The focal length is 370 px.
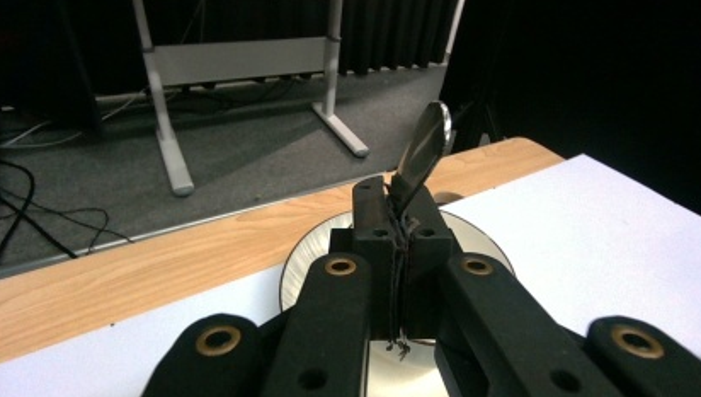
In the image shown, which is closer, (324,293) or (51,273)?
(324,293)

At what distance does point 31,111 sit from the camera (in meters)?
1.468

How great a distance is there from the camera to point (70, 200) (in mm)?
1242

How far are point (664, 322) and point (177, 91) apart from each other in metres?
2.099

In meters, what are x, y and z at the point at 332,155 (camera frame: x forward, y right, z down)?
(1.606, -0.077, -0.186)

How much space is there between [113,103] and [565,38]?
1.886 m

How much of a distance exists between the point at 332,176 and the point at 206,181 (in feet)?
1.577

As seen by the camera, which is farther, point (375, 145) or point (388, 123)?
point (388, 123)

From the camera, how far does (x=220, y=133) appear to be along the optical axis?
1.651m

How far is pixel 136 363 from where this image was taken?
0.239 m

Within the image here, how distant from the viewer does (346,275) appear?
0.072 metres

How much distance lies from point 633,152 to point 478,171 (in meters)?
0.713

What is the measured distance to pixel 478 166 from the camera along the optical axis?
51.3cm

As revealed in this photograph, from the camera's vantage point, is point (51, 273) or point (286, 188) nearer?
point (51, 273)

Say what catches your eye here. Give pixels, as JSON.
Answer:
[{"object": "spoon", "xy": [424, 152]}]

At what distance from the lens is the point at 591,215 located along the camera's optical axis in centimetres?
41.9

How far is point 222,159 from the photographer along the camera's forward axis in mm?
1499

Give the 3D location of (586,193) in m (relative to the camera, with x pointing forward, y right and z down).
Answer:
(0.453, 0.292, -0.006)
